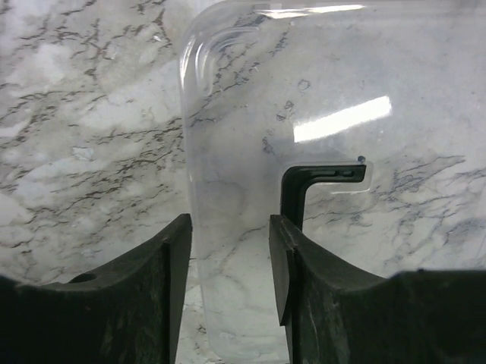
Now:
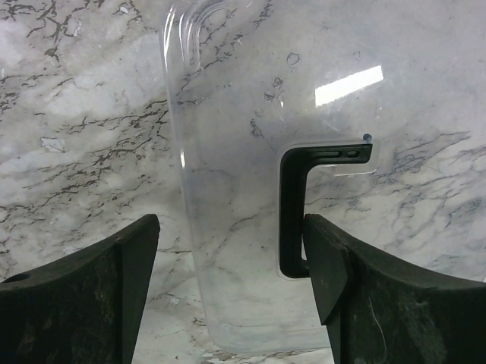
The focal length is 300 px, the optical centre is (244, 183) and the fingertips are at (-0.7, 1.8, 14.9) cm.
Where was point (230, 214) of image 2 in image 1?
[240, 224]
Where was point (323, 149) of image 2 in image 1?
[320, 168]
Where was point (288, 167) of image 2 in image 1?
[289, 183]
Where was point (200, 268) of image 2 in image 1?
[207, 275]
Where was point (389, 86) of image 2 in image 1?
[389, 112]
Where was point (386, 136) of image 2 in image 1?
[387, 157]
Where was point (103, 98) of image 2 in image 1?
[132, 114]
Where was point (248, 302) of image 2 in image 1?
[253, 311]
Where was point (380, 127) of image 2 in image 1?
[382, 148]
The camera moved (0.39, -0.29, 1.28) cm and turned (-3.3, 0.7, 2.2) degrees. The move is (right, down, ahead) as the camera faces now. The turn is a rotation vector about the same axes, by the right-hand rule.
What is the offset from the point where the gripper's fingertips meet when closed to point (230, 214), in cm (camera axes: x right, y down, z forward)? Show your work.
Same point in image 1: (240, 224)
Lens distortion: small
With the camera's turn undone = (240, 224) rotated by (3.3, -0.7, -2.2) degrees = (238, 207)
Disparity in x = 238 - 230 = 8 px, too small to triangulate
Estimated depth: about 17.0 cm
Right of the camera = (x - centre x) * depth / focal length = (230 - 244) * 17.0 / 300 = -0.8 cm
Down from the camera = (y - centre y) * depth / focal length = (214 - 183) * 17.0 / 300 = 1.8 cm
Offset = (right, down, depth) - fingertips = (-0.8, 1.8, 17.0) - (-0.7, 1.8, 14.9) = (-0.1, 0.0, 2.1) cm
Is that point where the fingertips would close? maybe
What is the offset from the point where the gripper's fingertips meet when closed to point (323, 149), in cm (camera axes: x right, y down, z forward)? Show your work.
Same point in image 1: (320, 168)
Lens distortion: small
With the camera's turn undone = (320, 168) rotated by (3.3, -0.7, -2.2) degrees = (316, 148)
Disparity in x = 316 - 323 = -7 px, too small to triangulate
Estimated depth: about 13.6 cm
Right of the camera = (x - centre x) * depth / focal length = (323 - 244) * 13.6 / 300 = 3.6 cm
Down from the camera = (y - centre y) * depth / focal length = (149 - 183) * 13.6 / 300 = -1.5 cm
Offset = (right, down, depth) - fingertips = (3.6, -1.5, 13.6) - (-0.7, 1.8, 14.9) = (4.3, -3.3, -1.3) cm
Is that point where the fingertips would close? no
